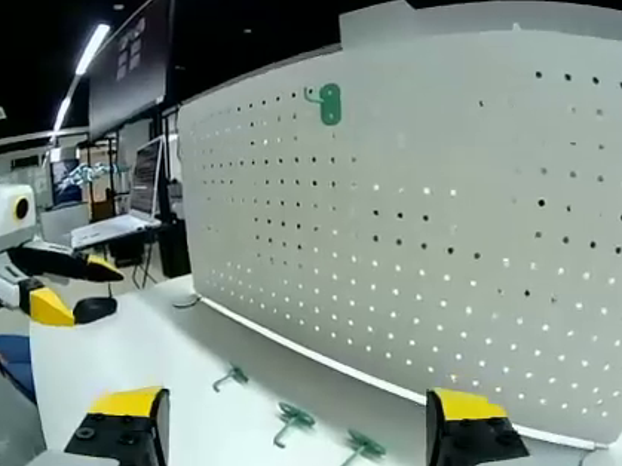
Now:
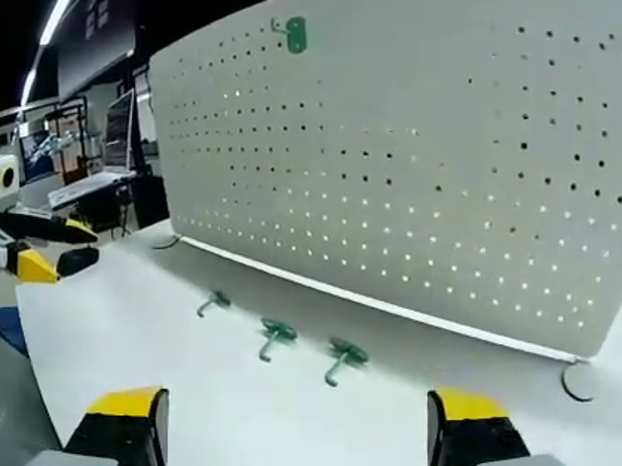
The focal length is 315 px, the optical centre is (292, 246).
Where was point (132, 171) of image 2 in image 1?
[157, 220]
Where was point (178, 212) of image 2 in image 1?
[200, 274]
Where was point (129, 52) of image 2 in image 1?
[159, 99]
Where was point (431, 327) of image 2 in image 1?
hidden
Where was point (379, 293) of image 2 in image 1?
[402, 380]
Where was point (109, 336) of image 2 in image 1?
hidden
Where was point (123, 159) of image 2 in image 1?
[149, 206]
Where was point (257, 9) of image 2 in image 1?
[290, 70]
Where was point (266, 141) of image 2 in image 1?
[295, 216]
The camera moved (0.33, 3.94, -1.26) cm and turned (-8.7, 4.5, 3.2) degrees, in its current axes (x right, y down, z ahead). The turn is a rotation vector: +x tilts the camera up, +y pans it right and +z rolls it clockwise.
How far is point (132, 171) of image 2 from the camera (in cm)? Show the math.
Same point in image 1: (157, 220)
Lens distortion: too large to triangulate
Estimated depth ≈ 82.2 cm
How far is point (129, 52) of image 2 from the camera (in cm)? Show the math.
Same point in image 1: (159, 99)
Lens distortion: too large to triangulate
Estimated depth ≈ 55.3 cm
